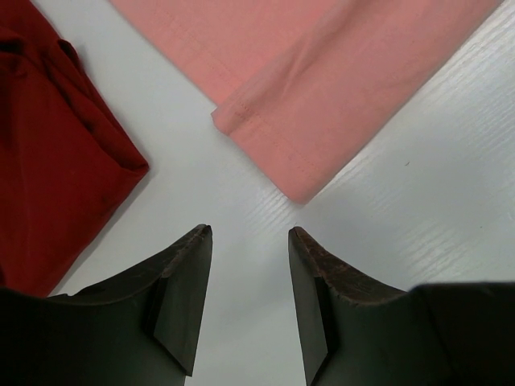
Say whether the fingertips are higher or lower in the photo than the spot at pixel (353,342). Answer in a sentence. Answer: The fingertips are higher in the photo.
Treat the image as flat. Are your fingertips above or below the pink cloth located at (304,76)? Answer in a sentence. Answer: The fingertips appear below the pink cloth located at (304,76) in the image.
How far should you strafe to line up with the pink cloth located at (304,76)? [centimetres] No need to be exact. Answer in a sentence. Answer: My estimate is 4cm right.
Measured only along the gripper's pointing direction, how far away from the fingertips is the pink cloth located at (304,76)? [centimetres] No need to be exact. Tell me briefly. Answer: Approx. 11cm.
